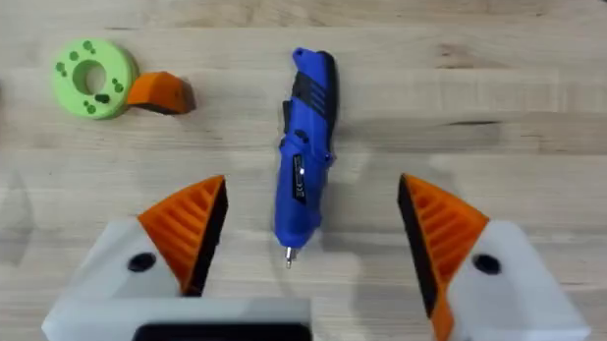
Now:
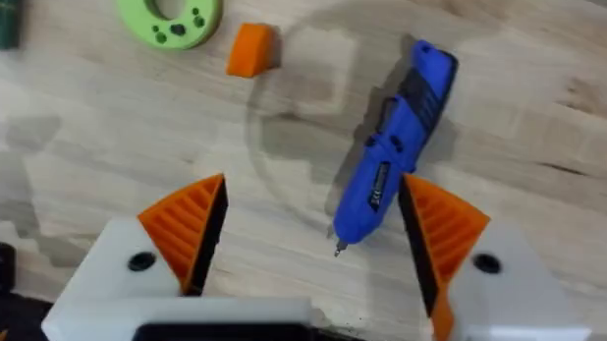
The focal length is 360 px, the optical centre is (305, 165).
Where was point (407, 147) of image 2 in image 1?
[312, 136]
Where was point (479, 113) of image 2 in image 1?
[376, 96]
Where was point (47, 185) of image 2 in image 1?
[17, 274]
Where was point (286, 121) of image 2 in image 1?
[214, 152]
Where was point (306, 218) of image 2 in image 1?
[258, 240]
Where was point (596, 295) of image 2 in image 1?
[578, 242]
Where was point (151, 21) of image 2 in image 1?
[82, 98]
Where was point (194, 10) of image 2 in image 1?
[114, 80]
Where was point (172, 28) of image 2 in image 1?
[96, 97]
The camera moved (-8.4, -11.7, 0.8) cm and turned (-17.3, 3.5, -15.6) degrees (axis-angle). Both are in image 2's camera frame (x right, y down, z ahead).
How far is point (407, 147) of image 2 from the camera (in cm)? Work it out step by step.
Same point in image 1: (312, 136)
Lens distortion: small
With the camera's turn undone = (312, 136) rotated by (17.3, -3.5, 15.6) degrees = (313, 22)
Shift in y = 22 - 147 = -125 px
Pixels from centre = 22 - 165 = -143 px
Depth = (focal length · move down - pixels from centre · move ahead) / shift = (360 · (-11.7) - (-143) · 0.8) / (-125) = (-4212 - (-114.4)) / (-125) = -4097.6 / (-125) = 32.8 cm
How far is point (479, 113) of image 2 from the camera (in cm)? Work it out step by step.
Same point in image 1: (376, 96)
Lens distortion: small
With the camera's turn undone = (376, 96) rotated by (17.3, -3.5, 15.6) degrees = (393, -3)
Shift in y = -3 - 113 = -116 px
Pixels from centre = -3 - 165 = -168 px
Depth = (focal length · move down - pixels from centre · move ahead) / shift = (360 · (-11.7) - (-168) · 0.8) / (-116) = (-4212 - (-134.4)) / (-116) = -4077.6 / (-116) = 35.2 cm
